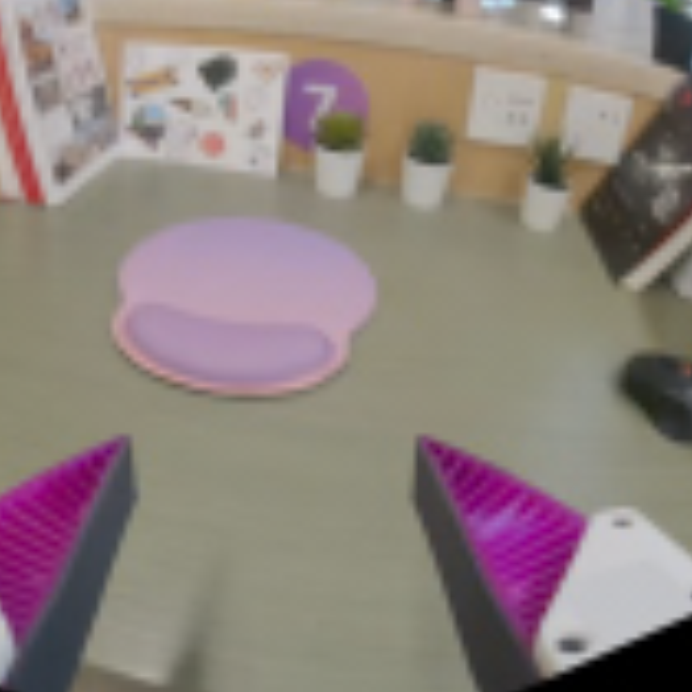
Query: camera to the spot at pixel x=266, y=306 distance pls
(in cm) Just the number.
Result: 48.2
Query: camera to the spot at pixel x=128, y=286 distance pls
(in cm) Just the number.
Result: 47.6
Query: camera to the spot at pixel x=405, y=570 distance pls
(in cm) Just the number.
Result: 32.1
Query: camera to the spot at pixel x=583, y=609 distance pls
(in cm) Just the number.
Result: 8.4
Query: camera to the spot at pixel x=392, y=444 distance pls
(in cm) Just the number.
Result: 39.3
